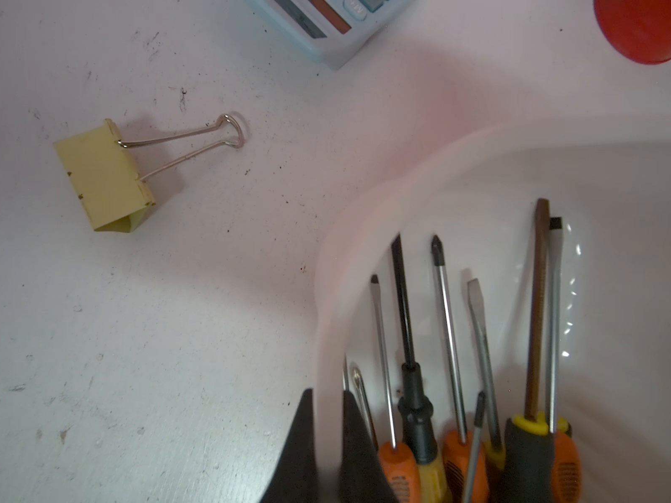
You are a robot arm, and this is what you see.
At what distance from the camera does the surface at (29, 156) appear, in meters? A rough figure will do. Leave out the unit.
0.16
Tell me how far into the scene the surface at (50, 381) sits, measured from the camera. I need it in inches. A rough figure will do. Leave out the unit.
6
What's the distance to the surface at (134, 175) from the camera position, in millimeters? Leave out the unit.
150
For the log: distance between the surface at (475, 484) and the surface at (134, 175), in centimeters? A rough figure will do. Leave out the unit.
24
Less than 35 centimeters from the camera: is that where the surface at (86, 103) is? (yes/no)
yes
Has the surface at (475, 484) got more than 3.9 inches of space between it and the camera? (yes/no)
yes
